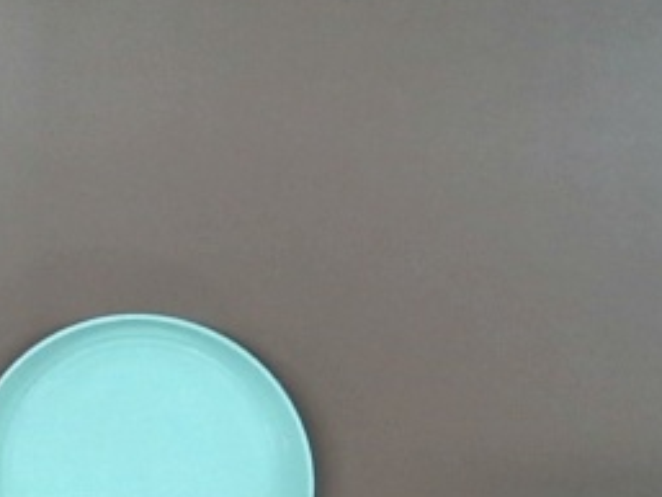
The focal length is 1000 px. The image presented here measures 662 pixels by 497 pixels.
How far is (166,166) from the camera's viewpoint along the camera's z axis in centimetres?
56.5

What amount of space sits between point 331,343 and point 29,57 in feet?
0.77

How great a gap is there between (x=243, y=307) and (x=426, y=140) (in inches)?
5.51

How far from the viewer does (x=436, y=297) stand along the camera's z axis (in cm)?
58.3

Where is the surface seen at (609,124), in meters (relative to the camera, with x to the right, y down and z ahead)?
(0.155, -0.068, 0.589)

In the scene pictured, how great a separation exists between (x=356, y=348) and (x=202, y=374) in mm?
91

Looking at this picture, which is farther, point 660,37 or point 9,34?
point 660,37

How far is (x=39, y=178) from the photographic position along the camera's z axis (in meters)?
0.56

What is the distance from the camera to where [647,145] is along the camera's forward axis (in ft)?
1.94

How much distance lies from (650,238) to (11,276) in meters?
0.37

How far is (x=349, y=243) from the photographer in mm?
577

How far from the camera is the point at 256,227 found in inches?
22.50

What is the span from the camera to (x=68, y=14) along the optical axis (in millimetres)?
557

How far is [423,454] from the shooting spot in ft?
1.92

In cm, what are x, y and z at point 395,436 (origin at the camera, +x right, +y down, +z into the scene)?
(3.7, 11.0, 58.4)

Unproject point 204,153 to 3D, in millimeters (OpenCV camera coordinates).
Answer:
(-72, -53, 567)

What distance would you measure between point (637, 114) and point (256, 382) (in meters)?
0.26

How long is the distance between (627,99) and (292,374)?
24.5 cm

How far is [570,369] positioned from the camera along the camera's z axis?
59.3 cm
